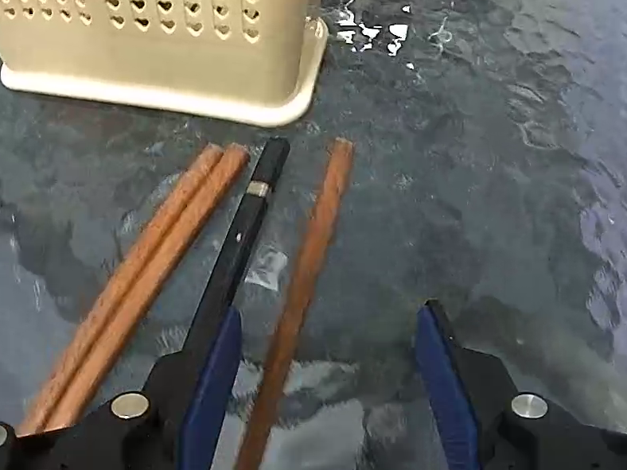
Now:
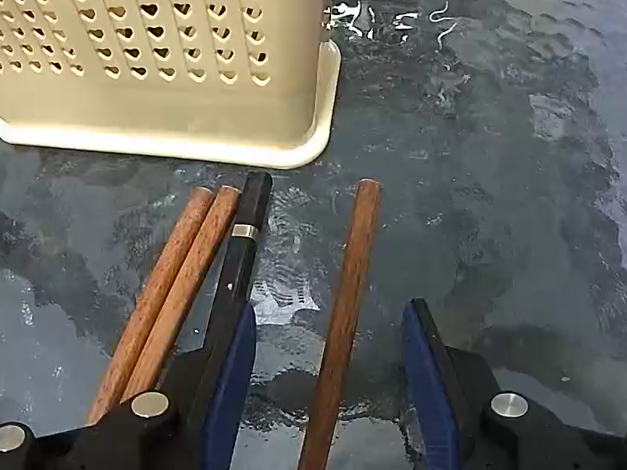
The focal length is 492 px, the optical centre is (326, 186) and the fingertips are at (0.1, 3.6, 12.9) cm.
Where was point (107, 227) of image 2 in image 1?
[93, 176]
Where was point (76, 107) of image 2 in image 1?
[78, 56]
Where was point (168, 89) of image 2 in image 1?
[166, 42]
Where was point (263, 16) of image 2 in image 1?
out of view
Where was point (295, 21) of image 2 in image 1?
out of view
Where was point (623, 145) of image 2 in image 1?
[593, 137]
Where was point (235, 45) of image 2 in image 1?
[231, 2]
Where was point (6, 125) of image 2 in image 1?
[9, 70]
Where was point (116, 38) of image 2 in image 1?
out of view
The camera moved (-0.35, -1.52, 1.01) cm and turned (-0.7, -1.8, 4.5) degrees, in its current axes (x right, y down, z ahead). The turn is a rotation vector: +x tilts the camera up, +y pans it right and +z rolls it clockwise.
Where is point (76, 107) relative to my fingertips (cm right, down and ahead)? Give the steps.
In image 1: (78, 56)
Lens distortion: too large to triangulate
Estimated depth ≈ 14.8 cm
Right of the camera ≈ -8.4 cm
Down from the camera ≈ -2.7 cm
Offset = (right, down, depth) − fingertips = (-8.4, -2.7, 14.8) − (0.1, 3.6, 12.9) = (-8.5, -6.3, 1.9) cm
Between the fingers? no
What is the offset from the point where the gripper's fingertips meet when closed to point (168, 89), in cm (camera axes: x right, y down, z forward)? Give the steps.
In image 1: (166, 42)
Lens distortion: too large to triangulate
Estimated depth ≈ 13.5 cm
Right of the camera ≈ -4.6 cm
Down from the camera ≈ -2.8 cm
Offset = (right, down, depth) − fingertips = (-4.6, -2.8, 13.5) − (0.1, 3.6, 12.9) = (-4.7, -6.4, 0.6) cm
Between the fingers? no
